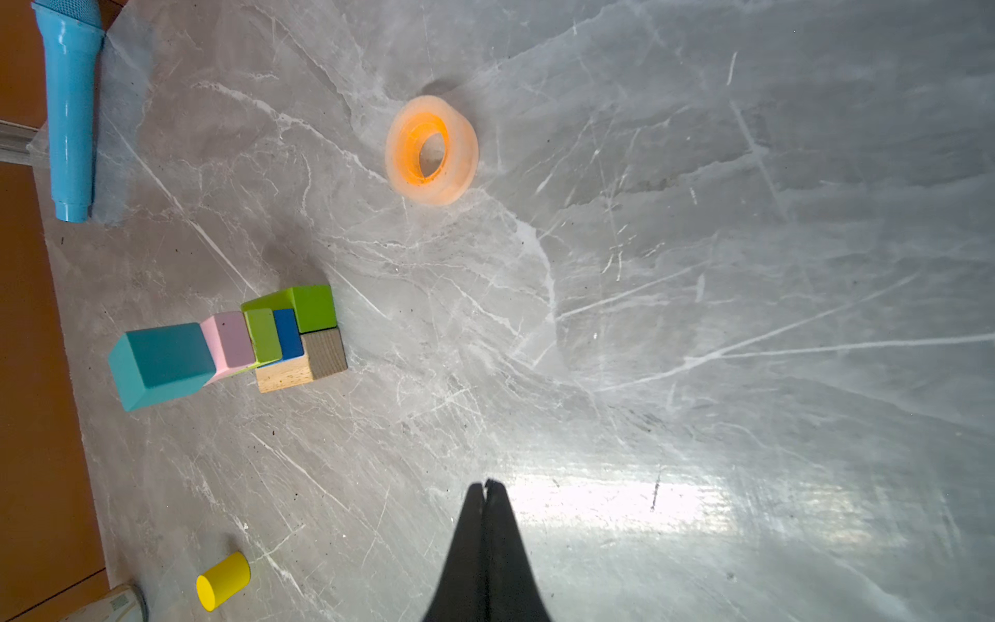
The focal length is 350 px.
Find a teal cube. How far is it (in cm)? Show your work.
Position in the image: (160, 361)
Opposite edges: (152, 329), (171, 399)
Size in pixels = sqrt((171 - 152)^2 + (399 - 329)^2) = 73 px
True size ≈ 3.5 cm
Depth = focal length * true size / size in pixels = 350 * 3.5 / 73 = 16.8 cm
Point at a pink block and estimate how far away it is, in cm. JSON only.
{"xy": [226, 331], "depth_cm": 19.1}
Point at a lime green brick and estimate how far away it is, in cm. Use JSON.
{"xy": [260, 322], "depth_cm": 20.7}
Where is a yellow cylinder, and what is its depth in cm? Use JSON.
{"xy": [219, 584], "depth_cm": 31.4}
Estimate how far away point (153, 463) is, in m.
0.409
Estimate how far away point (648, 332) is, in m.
0.162
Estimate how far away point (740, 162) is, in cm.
14.2
